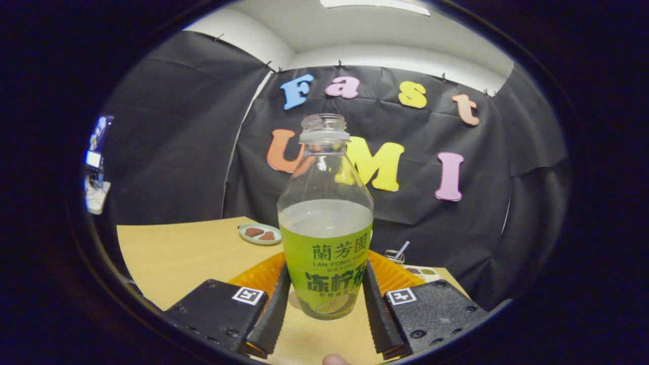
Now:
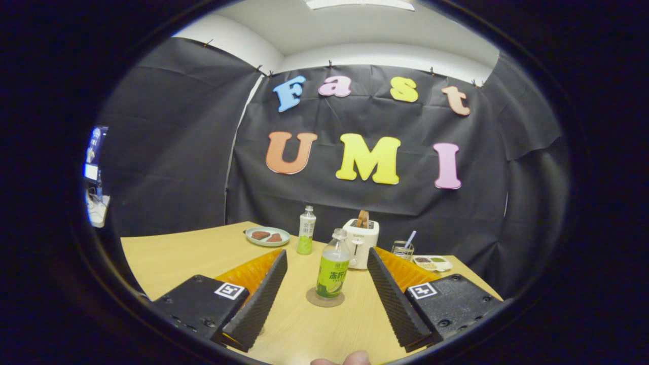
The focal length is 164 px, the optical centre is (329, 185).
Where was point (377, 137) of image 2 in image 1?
[380, 142]
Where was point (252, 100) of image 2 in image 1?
[259, 96]
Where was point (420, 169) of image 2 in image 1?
[421, 177]
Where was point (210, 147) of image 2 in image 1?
[213, 140]
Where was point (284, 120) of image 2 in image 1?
[289, 118]
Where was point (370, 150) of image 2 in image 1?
[372, 155]
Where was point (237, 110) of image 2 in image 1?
[242, 105]
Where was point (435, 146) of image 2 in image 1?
[439, 155]
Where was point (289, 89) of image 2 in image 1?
[296, 87]
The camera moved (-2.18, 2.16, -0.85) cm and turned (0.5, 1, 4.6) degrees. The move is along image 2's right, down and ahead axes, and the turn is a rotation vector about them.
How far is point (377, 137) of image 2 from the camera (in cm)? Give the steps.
Match in image 1: (380, 142)
Lens distortion: too large to triangulate
Depth by eye ~ 80.9 cm
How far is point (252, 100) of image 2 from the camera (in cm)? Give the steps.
Match in image 1: (259, 96)
Lens distortion: too large to triangulate
Depth by eye ~ 106.3 cm
